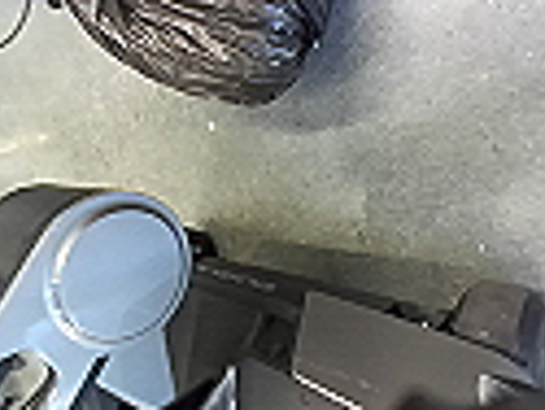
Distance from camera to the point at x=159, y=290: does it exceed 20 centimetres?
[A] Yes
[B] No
A
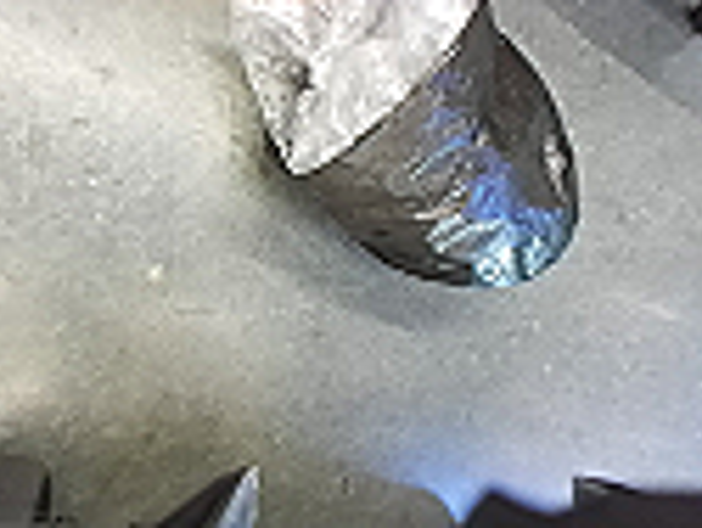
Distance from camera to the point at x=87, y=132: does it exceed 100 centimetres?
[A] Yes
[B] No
B
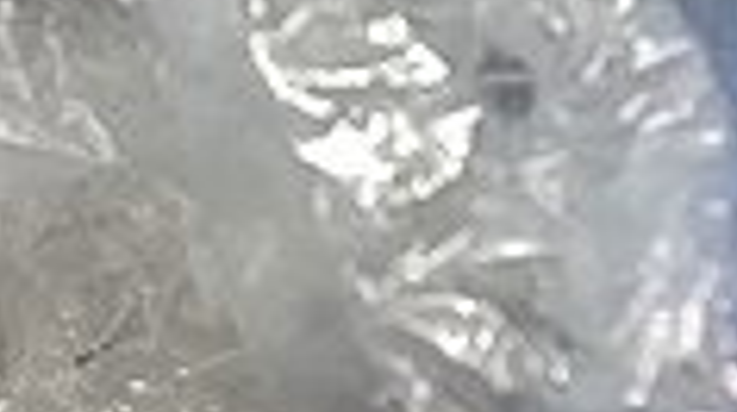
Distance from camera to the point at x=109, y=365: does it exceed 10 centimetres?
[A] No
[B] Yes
B
